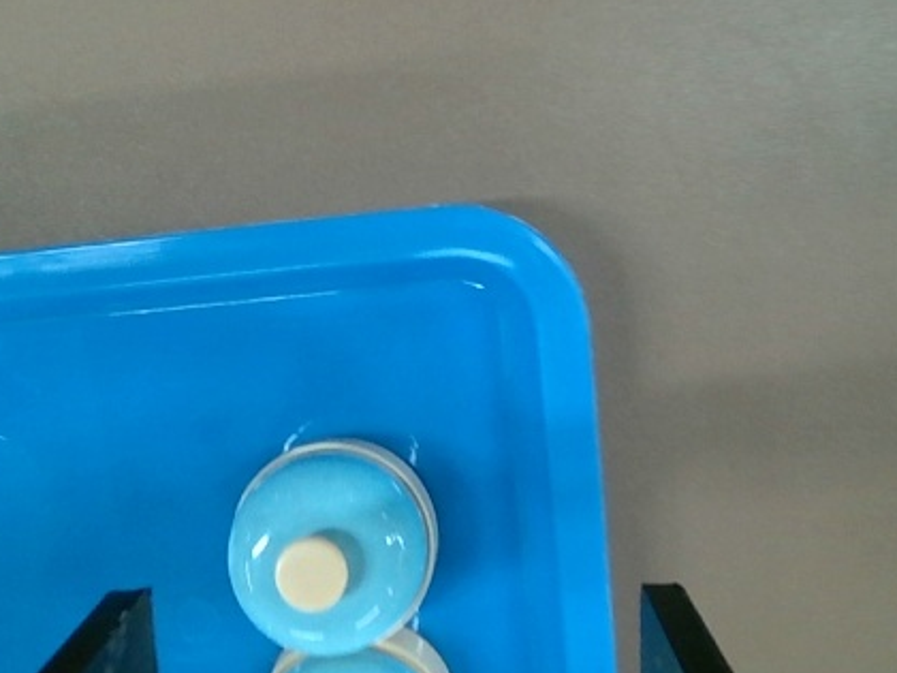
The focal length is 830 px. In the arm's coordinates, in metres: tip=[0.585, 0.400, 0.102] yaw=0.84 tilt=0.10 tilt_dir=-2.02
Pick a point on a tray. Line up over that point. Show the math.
Tray: at (26, 434)
Spot straight below the gripper: (444, 442)
Error right in the image ~ -0.139 m
Error up in the image ~ 0.001 m
Image right, in the arm's axes = (cos(yaw), sin(yaw)) = (cos(0.84), sin(0.84)) = (0.667, 0.745)
Image up, in the arm's axes = (-sin(yaw), cos(yaw)) = (-0.745, 0.667)
Move = error right * image right + error up * image up = -0.139 * (0.667, 0.745) + 0.001 * (-0.745, 0.667) = (-0.093, -0.103) m
Target = tip + move = (0.585, 0.400) + (-0.093, -0.103) = (0.492, 0.297) m
Length of the move = sqrt((-0.093)**2 + (-0.103)**2) = 0.139 m
Lined up to begin with (within 0.02 m)? 0.139 >= 0.02, so no
